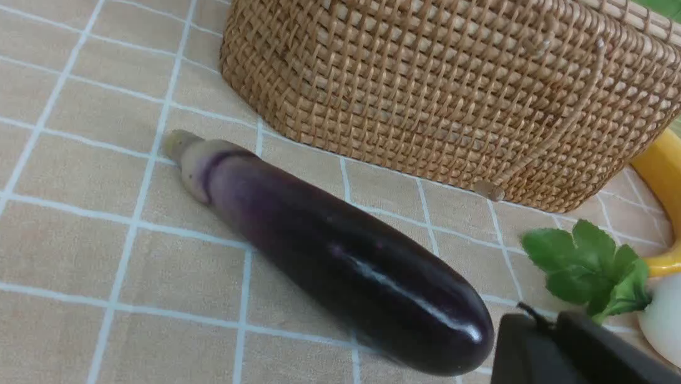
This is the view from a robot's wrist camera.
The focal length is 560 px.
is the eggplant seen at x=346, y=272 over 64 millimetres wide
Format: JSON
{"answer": false}
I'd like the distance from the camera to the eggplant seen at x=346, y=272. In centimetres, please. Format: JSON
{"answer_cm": 20.7}
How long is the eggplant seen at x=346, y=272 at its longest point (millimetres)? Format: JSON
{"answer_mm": 171}
